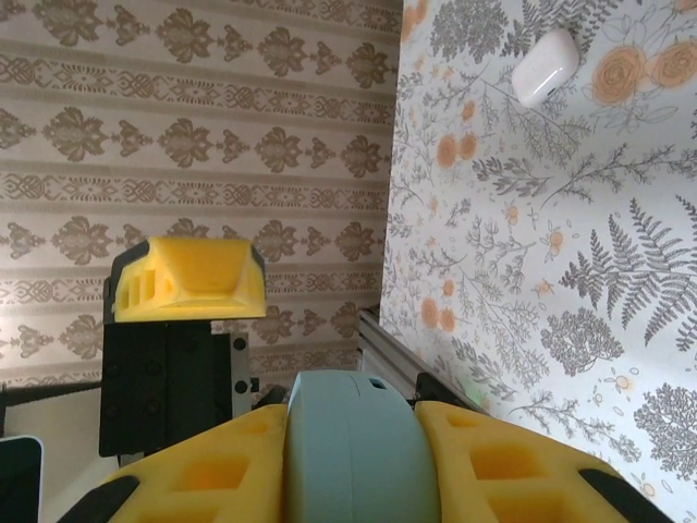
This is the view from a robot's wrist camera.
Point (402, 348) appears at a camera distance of 61.8 cm.
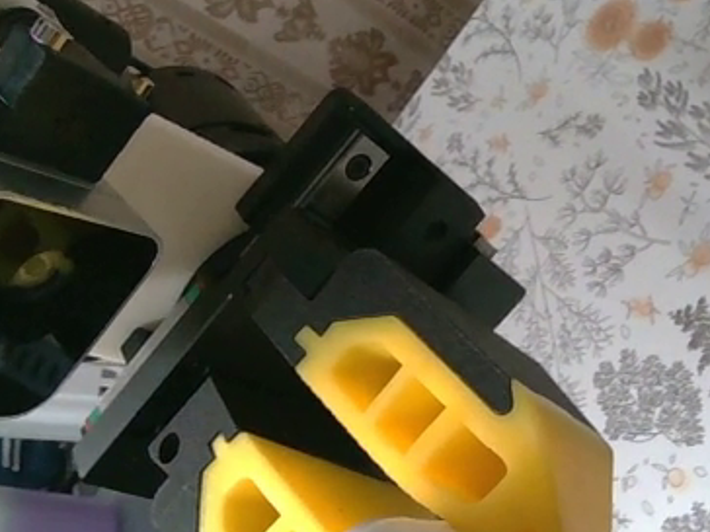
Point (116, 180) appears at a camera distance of 14.0 cm.
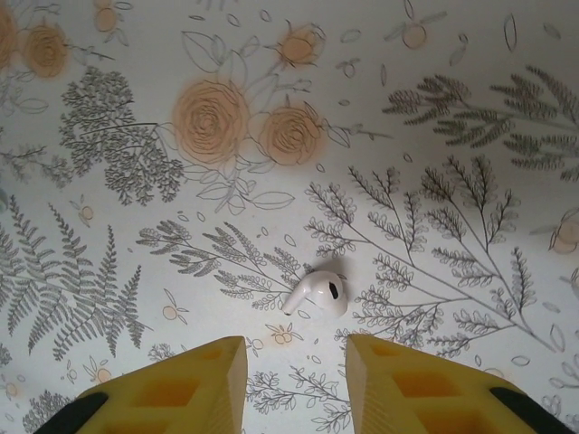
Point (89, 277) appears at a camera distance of 20.5 cm.
